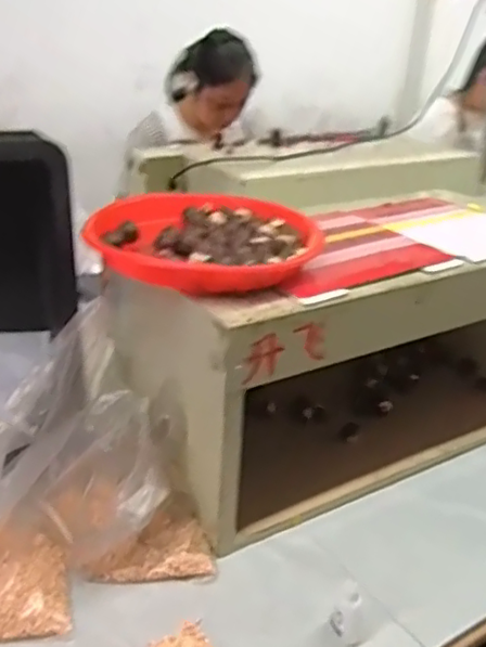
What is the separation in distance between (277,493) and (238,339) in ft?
0.916

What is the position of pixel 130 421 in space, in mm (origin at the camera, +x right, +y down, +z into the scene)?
(-118, 102, 684)

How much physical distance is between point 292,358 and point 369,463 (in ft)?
0.974

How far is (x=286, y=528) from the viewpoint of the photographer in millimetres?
747

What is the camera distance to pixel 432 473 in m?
0.855

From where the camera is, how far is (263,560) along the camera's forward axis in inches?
27.59

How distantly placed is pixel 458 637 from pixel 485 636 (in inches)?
1.22

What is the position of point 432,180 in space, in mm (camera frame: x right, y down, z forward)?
(365, -276, 1280)

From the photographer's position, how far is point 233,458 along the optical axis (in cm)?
66.2

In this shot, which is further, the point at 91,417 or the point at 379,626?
the point at 91,417

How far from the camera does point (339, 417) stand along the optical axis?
93.1 cm

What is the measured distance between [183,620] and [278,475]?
246mm

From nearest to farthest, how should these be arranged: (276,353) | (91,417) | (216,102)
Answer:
(276,353) → (91,417) → (216,102)

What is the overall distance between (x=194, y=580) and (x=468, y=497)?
363 mm

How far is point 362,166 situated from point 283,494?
2.190 ft

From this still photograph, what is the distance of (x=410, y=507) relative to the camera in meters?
0.796

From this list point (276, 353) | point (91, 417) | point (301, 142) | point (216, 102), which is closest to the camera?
point (276, 353)

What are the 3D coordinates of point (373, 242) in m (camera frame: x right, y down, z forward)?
(0.157, -0.098, 0.797)

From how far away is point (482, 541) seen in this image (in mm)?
752

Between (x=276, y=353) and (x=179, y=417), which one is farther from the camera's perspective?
(x=179, y=417)

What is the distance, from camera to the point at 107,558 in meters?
0.682

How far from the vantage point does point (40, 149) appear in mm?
683

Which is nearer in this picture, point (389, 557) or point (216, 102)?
point (389, 557)
